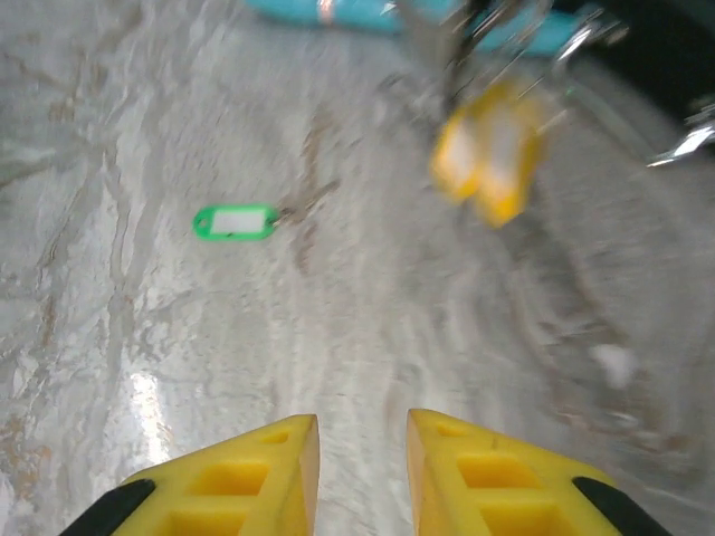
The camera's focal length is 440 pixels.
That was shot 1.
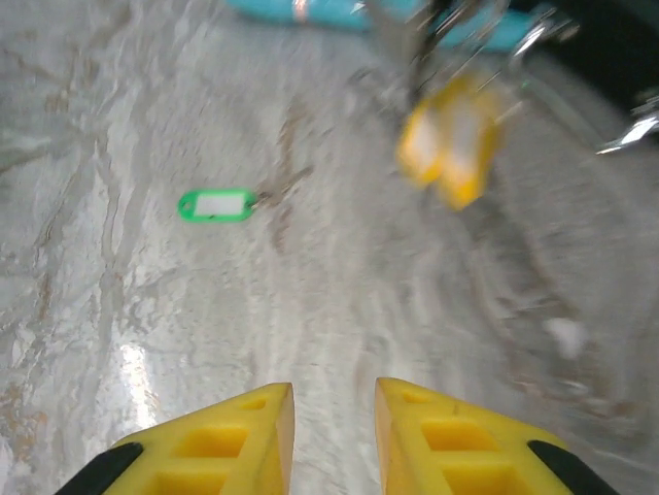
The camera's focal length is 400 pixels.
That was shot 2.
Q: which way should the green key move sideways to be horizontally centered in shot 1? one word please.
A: right
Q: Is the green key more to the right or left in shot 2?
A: left
